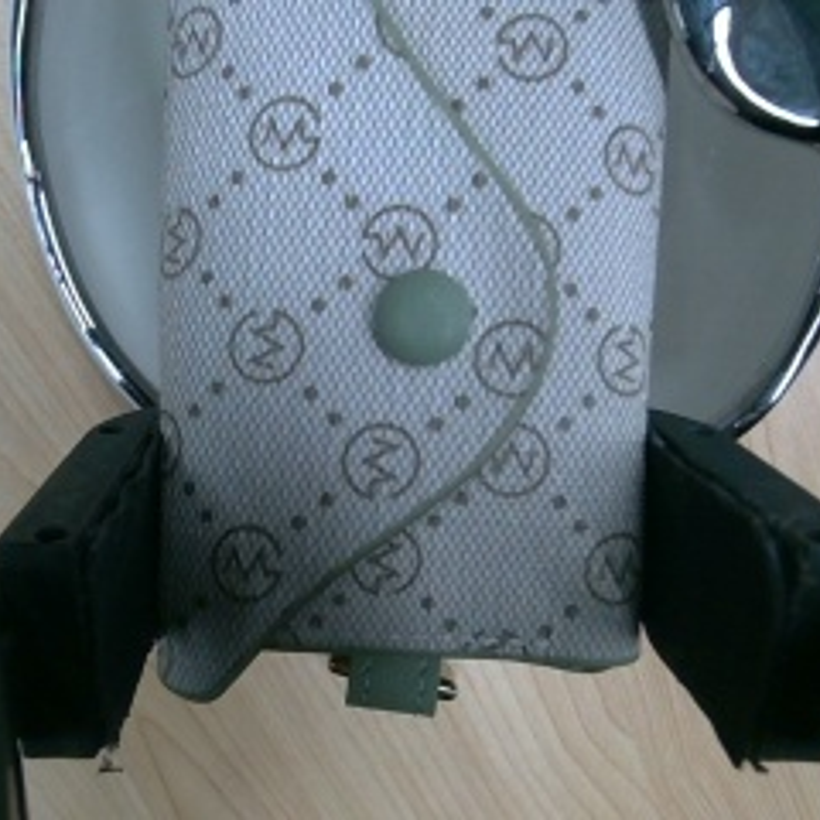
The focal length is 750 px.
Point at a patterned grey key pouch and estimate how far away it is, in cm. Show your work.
Location: (415, 141)
Edge pixels: (165, 355), (647, 355)
Apparent size = 647 - 165 = 482 px
Actual size ≈ 5.4 cm
Distance from the camera = focal length × actual size / apparent size = 750 × 5.4 / 482 = 8.4 cm
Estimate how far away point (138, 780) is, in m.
0.214
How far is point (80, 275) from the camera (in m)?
0.118
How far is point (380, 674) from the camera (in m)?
0.087
